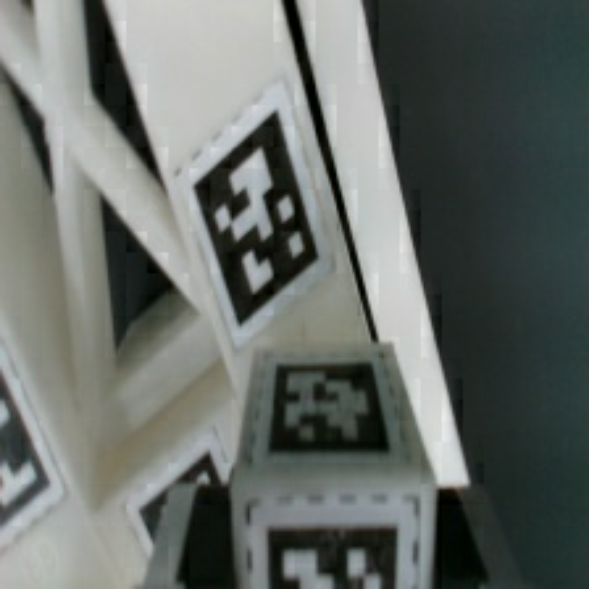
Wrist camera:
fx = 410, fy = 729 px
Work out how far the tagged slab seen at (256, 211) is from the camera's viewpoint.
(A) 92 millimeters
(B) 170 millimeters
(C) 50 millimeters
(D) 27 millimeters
A

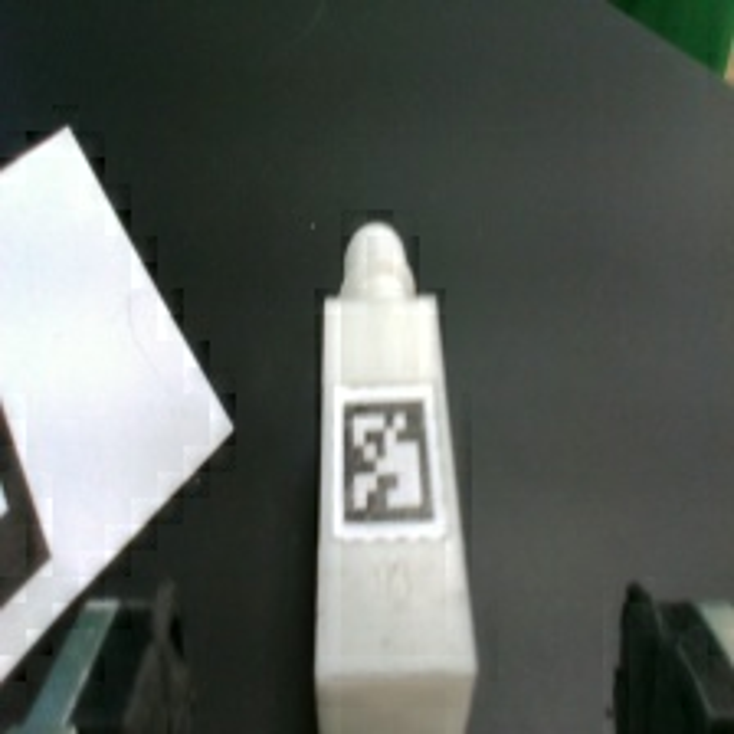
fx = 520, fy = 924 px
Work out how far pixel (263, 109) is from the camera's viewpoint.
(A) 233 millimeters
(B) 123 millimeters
A

